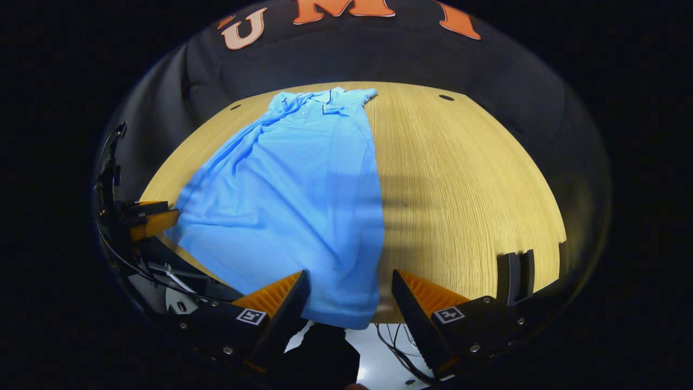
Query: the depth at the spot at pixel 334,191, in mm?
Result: roughly 190mm
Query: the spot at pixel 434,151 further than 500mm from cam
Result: no
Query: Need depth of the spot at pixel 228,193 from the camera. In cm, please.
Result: roughly 20.3cm
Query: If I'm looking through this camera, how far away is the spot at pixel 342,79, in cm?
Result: roughly 52.0cm
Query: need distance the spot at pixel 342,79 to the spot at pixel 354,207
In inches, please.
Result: roughly 25.1in
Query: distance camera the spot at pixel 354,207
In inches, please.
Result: roughly 6.9in
